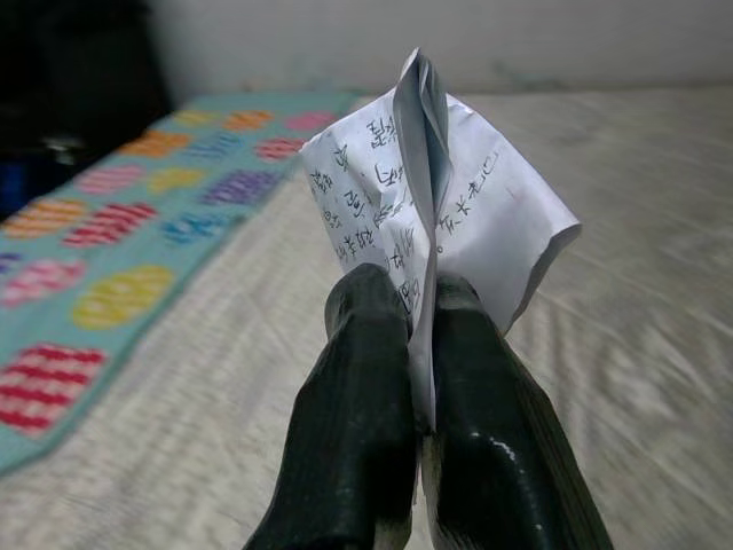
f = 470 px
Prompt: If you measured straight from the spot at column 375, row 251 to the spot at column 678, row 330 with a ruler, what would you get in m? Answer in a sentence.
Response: In the real scene, the spot at column 375, row 251 and the spot at column 678, row 330 are separated by 0.531 meters, point to point.

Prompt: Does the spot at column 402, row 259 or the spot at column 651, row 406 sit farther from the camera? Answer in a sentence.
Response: Of the spot at column 402, row 259 and the spot at column 651, row 406, the more remote from the camera is the spot at column 651, row 406.

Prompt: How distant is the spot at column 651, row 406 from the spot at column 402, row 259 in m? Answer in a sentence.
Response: As the crow flies, the spot at column 402, row 259 to the spot at column 651, row 406 is 0.453 meters.

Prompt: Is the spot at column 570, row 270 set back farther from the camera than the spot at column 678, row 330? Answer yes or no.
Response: Yes

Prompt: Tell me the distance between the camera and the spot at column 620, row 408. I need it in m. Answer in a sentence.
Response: The spot at column 620, row 408 appears at a camera distance of 0.435 meters.

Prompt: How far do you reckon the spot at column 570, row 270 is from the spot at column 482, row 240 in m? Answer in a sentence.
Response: The Euclidean distance from the spot at column 570, row 270 to the spot at column 482, row 240 measures 0.562 meters.

